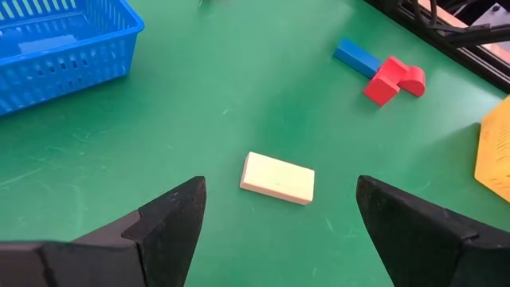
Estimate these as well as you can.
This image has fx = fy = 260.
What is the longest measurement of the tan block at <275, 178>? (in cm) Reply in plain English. Looks like 6.1 cm.
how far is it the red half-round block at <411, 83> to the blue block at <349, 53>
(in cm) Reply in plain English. Straight line: 9.4 cm.
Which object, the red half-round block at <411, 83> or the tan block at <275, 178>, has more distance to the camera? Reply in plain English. That would be the red half-round block.
